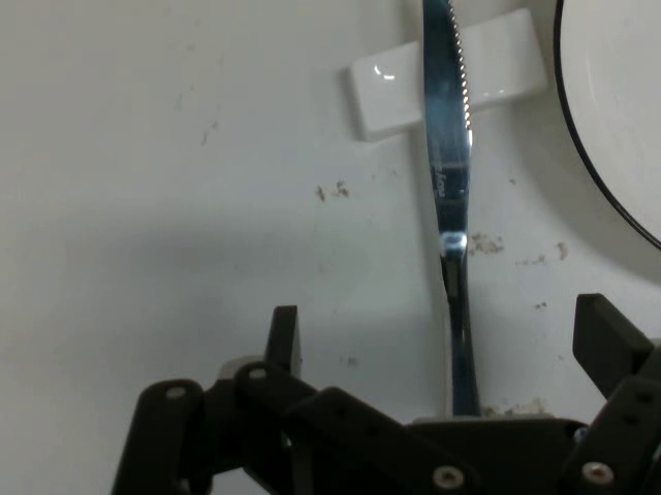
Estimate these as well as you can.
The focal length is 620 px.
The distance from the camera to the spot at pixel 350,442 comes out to 0.103m.
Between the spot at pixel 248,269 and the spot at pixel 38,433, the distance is 0.122m.
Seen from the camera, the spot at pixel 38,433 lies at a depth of 0.285m.
